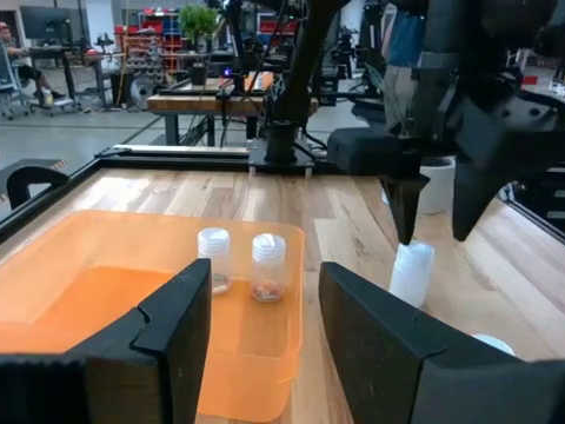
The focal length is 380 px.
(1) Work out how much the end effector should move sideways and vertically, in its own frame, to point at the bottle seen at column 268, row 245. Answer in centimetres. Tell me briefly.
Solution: Move 2.0 cm to the right and 9.6 cm down.
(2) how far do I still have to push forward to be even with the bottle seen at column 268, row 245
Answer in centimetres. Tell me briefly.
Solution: The bottle seen at column 268, row 245 is 23.8 cm ahead.
